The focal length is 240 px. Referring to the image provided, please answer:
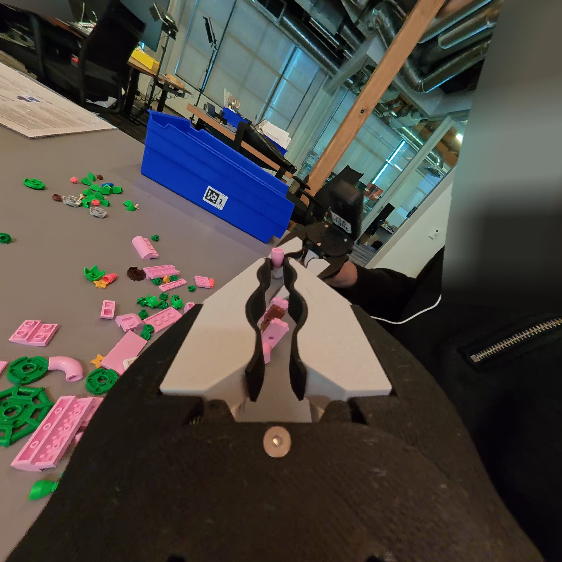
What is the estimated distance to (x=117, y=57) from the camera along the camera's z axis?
1.660 meters

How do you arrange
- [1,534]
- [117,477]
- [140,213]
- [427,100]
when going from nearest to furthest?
[117,477] → [1,534] → [140,213] → [427,100]

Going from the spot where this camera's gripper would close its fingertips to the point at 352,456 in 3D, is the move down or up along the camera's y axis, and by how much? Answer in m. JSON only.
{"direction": "down", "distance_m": 0.050}

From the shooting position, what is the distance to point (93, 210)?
269 millimetres

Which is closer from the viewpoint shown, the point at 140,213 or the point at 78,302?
the point at 78,302

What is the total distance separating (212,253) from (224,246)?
0.045 metres

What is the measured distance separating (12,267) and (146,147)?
0.314 meters

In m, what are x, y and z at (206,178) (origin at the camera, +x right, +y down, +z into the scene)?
(-0.135, -0.186, 0.429)

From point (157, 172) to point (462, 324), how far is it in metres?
0.520

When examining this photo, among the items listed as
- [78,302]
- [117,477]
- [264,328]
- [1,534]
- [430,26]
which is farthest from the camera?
[430,26]

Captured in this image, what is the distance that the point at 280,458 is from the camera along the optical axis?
0.159ft

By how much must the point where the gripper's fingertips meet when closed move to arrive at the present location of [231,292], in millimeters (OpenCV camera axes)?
(-21, 20, -51)

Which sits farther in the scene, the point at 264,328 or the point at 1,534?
the point at 264,328

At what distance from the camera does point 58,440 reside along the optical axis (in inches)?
4.57

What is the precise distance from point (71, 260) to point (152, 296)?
76 millimetres

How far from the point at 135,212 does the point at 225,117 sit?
226.1 cm

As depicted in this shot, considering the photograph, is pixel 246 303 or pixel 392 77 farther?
pixel 392 77

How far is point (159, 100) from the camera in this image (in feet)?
13.770

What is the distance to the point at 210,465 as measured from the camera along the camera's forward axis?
4.7 centimetres

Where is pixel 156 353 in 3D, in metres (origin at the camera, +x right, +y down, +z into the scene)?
(-0.039, 0.023, 0.074)

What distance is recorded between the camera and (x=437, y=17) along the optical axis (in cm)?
215.7

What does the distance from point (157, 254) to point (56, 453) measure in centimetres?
20.8

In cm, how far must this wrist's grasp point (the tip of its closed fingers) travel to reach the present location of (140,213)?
27.4

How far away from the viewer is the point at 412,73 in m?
3.080

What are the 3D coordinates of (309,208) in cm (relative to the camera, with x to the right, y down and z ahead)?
(26.2, -66.9, 216.9)

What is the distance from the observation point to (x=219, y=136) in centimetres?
164.6

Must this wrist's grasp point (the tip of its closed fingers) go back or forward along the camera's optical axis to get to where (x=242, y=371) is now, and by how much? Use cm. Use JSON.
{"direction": "back", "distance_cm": 8.4}
